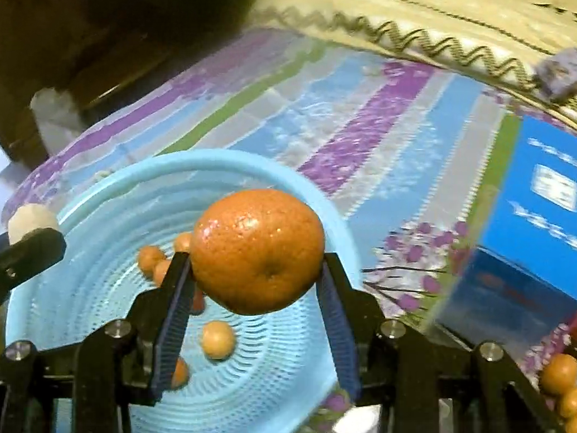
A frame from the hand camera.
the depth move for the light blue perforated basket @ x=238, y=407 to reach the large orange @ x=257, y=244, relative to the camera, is closer
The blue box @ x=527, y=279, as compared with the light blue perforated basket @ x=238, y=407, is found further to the right in the image.
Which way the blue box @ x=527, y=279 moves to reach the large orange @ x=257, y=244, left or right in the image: left.
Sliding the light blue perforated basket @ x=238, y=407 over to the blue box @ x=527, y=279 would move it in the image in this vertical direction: up.
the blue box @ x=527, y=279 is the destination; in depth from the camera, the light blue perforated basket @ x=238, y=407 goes closer
